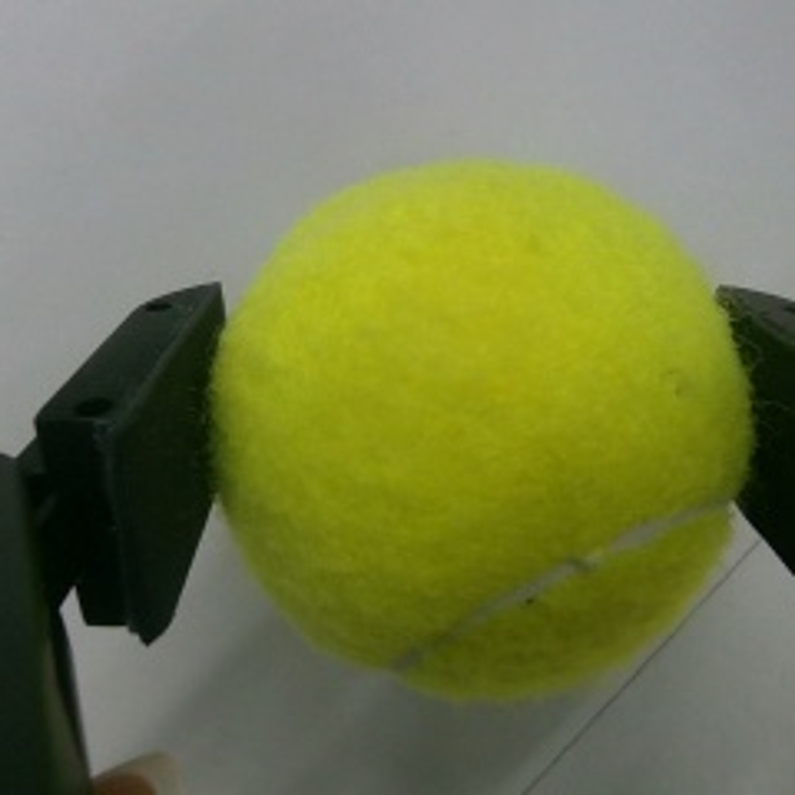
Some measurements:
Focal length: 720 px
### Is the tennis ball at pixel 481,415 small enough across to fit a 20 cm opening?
yes

